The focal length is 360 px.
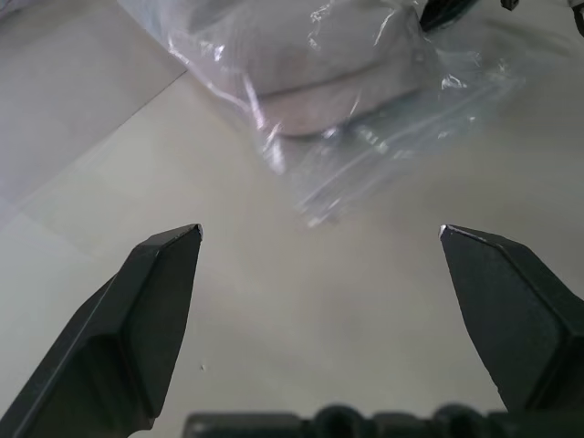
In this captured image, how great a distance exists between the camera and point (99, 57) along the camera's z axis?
0.938 ft

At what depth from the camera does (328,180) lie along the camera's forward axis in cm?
22.3

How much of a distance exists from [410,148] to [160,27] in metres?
0.220

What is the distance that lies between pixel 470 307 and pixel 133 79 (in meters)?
0.278

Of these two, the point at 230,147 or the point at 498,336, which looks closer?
the point at 498,336

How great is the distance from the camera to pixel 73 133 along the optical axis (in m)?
0.245

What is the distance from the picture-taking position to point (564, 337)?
5.9cm

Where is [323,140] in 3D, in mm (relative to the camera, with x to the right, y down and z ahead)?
(22, -53, 238)

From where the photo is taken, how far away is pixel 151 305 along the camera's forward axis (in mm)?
68

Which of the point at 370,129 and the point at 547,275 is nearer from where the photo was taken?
the point at 547,275

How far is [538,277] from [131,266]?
7.9cm

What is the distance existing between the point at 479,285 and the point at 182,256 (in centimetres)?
7.0

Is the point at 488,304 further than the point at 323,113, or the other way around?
the point at 323,113

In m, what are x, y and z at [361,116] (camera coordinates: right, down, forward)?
(0.050, -0.073, 0.250)

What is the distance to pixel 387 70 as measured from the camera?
0.260 m

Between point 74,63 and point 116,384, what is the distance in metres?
0.305

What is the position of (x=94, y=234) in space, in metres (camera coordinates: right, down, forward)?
(-0.111, 0.008, 0.202)

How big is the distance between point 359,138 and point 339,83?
0.042m

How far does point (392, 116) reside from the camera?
0.829 ft

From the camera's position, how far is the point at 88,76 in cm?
27.5

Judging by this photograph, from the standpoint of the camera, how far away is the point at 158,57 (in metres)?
0.283
